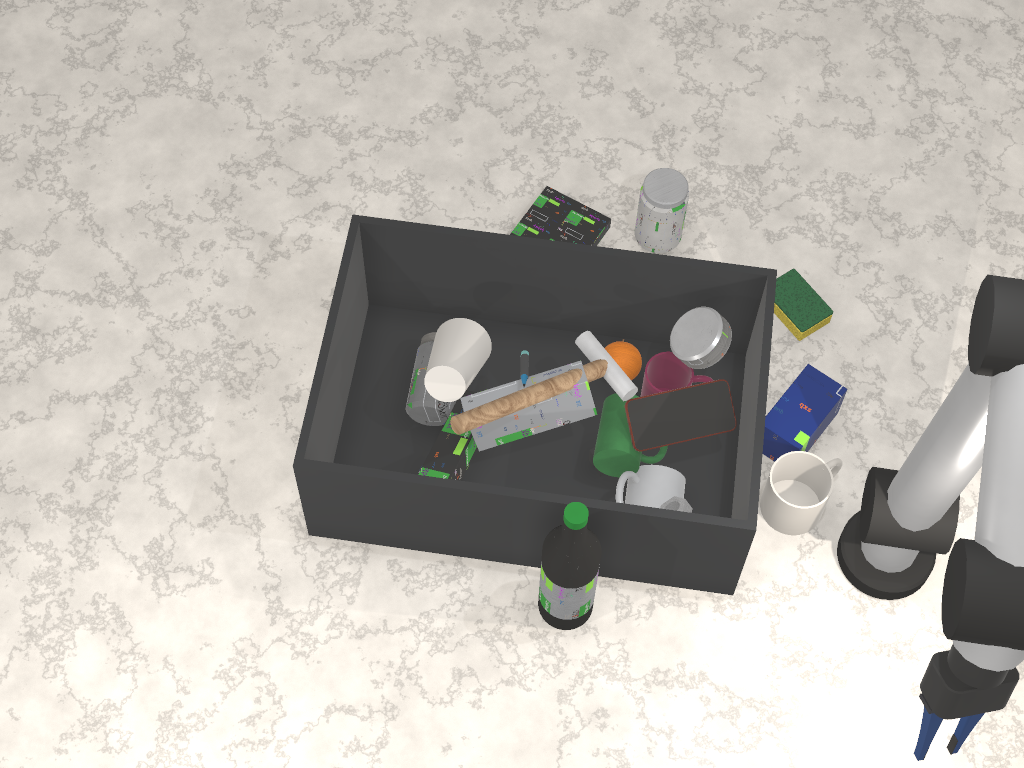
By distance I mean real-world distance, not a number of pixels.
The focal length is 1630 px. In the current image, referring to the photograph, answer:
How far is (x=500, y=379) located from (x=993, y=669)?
0.97m

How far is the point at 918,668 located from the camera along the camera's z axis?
2.21 metres

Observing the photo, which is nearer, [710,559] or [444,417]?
[710,559]

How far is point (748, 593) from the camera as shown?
89.00 inches

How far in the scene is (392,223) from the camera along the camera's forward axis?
7.509 feet

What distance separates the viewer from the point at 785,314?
245.2 centimetres

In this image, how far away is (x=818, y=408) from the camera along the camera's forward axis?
2319 millimetres

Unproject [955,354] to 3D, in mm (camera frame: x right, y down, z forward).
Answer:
(669, -44, 2454)

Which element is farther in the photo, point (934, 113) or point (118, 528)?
point (934, 113)

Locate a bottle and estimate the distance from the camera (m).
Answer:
[569, 570], 2.060 m

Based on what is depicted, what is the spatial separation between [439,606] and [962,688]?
2.629 ft

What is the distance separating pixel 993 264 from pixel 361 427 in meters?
1.01

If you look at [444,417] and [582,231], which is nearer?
[444,417]

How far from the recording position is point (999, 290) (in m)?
1.59

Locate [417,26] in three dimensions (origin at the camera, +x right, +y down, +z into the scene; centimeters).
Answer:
(-16.0, -60.5, 275.3)

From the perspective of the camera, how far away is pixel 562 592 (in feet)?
6.94

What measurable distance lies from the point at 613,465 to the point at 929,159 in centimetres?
80.5

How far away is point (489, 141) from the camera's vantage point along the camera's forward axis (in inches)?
103.81
